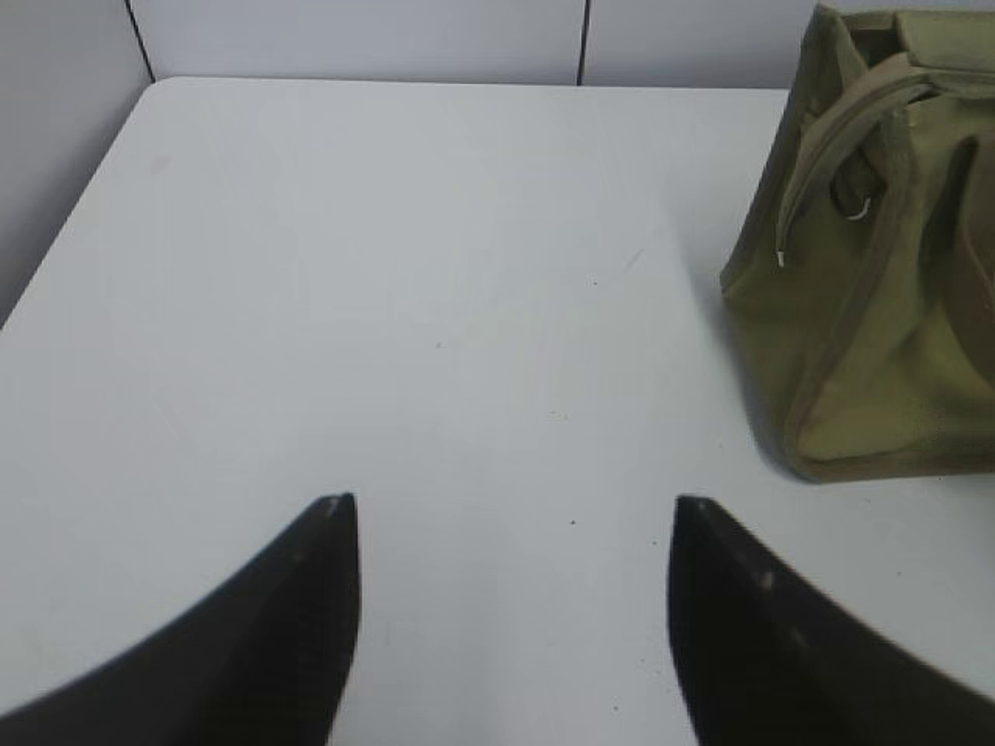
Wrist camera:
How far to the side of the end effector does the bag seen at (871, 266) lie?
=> right 16.2 cm
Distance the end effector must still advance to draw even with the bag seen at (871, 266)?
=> 23.7 cm
